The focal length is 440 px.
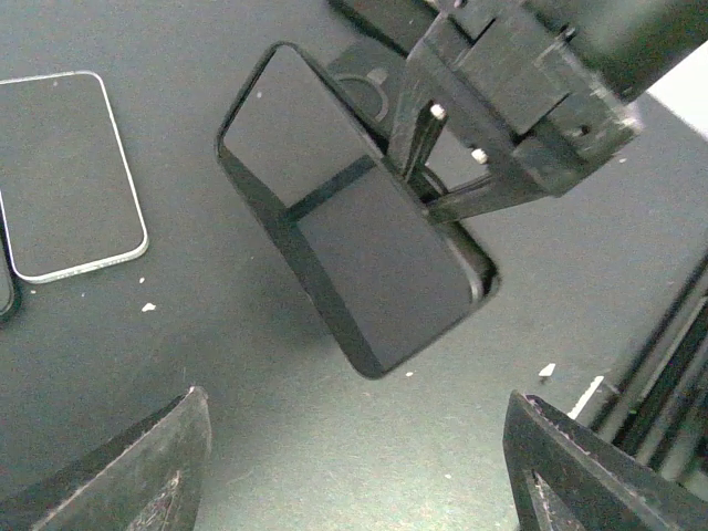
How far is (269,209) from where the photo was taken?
225 millimetres

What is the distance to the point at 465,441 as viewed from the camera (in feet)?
0.847

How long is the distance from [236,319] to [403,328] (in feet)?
0.402

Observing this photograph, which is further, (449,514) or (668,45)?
(449,514)

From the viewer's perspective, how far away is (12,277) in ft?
0.781

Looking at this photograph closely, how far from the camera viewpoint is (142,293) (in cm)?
25.4

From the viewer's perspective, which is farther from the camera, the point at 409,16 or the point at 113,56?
the point at 409,16

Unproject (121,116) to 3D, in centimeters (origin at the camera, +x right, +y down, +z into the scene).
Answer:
(-16.4, -10.6, 30.1)

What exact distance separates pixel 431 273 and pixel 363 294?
33 millimetres

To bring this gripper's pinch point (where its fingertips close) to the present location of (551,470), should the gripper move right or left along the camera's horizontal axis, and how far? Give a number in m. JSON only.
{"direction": "right", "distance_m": 0.032}

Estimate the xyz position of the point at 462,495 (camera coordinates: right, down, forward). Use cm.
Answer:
(6.1, 12.9, 24.5)

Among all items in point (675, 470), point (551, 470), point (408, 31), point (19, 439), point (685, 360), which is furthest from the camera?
point (408, 31)

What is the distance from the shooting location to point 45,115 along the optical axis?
0.279 metres

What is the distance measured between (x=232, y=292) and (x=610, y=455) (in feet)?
0.756

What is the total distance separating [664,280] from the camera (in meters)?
0.348

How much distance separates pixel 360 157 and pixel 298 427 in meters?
0.151

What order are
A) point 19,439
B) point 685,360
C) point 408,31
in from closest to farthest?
point 19,439 → point 685,360 → point 408,31

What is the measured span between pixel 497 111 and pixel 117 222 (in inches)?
9.04

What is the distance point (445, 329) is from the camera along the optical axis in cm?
16.7

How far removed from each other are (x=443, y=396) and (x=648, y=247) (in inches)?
9.18

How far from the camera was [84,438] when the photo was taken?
0.217 m

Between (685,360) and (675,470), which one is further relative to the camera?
(685,360)

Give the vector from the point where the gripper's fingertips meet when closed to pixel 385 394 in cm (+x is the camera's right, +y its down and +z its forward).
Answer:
(1.7, 4.2, 16.5)

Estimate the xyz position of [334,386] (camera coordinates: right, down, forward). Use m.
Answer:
(-0.012, 0.069, 0.255)

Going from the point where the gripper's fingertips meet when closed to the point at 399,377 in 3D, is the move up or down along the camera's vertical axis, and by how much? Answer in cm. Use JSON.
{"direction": "down", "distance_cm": 3.4}

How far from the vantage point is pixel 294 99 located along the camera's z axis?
208mm

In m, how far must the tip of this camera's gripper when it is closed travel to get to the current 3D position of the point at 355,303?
0.094
